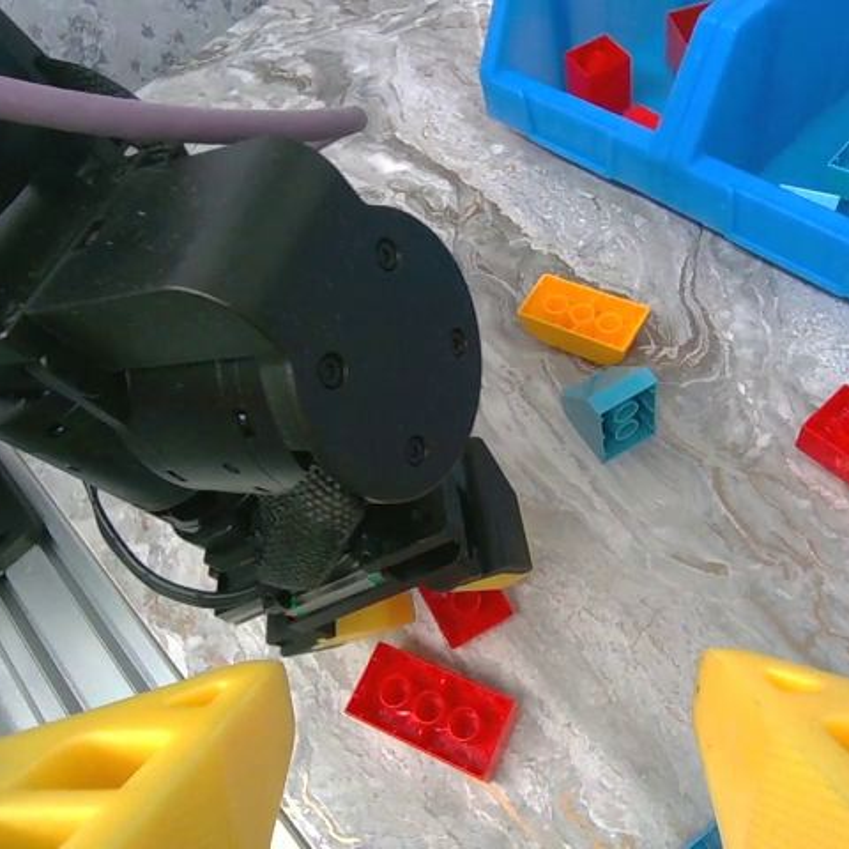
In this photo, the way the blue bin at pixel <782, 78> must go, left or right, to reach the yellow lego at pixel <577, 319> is left.
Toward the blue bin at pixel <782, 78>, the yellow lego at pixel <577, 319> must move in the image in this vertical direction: up.
